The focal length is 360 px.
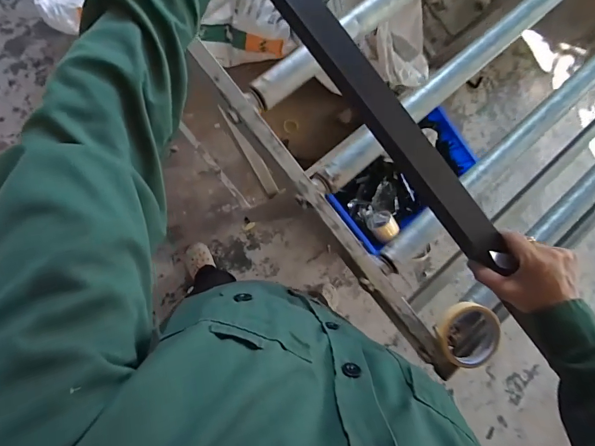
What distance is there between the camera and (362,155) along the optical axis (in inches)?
19.78

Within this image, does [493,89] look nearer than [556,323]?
No

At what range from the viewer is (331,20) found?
411 mm

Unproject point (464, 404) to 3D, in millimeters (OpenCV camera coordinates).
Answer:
(792, 862, 1732)

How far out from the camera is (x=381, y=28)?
109.3 centimetres

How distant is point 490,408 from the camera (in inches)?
65.82

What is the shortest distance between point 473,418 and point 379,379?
1822 millimetres

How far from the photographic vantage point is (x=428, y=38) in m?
1.552

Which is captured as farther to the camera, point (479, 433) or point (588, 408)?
point (479, 433)

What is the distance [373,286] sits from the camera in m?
0.513

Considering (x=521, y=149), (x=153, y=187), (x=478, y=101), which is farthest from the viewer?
(x=478, y=101)

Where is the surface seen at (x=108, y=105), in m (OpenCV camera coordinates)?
(-0.139, -0.086, 0.261)

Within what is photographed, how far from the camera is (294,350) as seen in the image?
255 millimetres

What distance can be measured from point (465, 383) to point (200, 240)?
137.0cm

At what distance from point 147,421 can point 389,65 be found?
1.194 metres

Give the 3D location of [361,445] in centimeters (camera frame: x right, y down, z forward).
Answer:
(3.7, 13.1, 21.2)

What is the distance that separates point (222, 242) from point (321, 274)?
16.57 inches

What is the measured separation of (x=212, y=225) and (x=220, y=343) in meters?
1.222

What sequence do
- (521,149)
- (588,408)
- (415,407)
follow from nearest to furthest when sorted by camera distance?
(415,407)
(588,408)
(521,149)

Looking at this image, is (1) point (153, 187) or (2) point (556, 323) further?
(2) point (556, 323)

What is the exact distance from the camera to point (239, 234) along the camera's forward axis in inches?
55.34

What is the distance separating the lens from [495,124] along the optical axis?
1637mm

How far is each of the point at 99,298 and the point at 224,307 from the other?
98 mm
